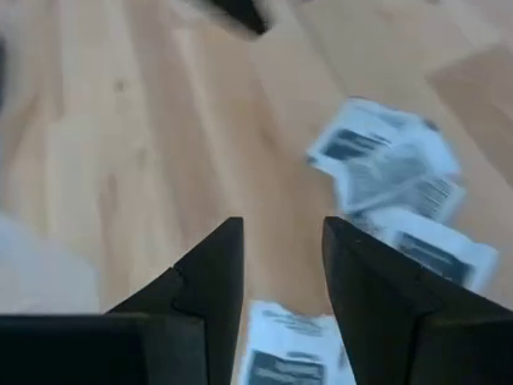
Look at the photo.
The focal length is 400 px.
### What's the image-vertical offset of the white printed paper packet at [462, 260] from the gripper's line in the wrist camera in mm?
41 down

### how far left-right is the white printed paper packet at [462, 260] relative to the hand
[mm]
83 to the right

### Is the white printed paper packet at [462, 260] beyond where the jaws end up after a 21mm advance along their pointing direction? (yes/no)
yes

